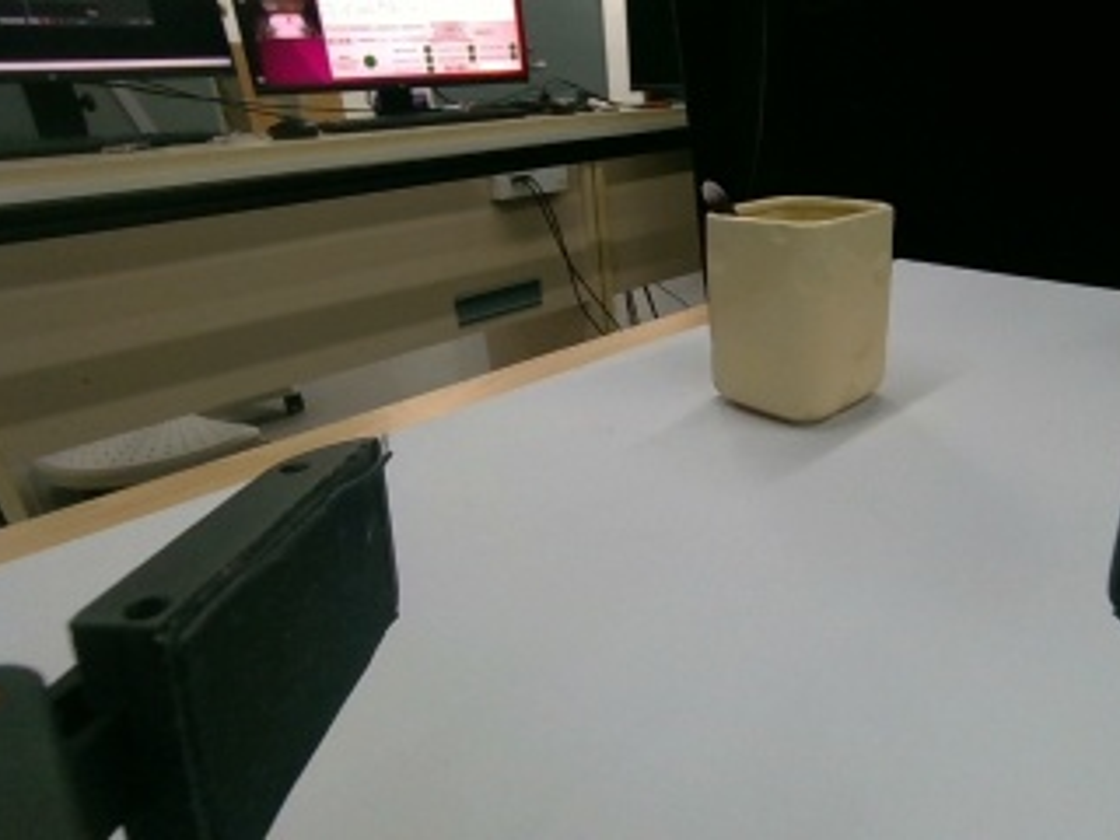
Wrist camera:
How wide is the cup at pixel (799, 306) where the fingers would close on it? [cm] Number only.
9.7
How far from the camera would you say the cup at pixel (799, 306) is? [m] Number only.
0.382
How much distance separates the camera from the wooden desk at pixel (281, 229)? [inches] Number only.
51.5
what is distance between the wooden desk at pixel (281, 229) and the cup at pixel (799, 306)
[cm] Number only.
121.4
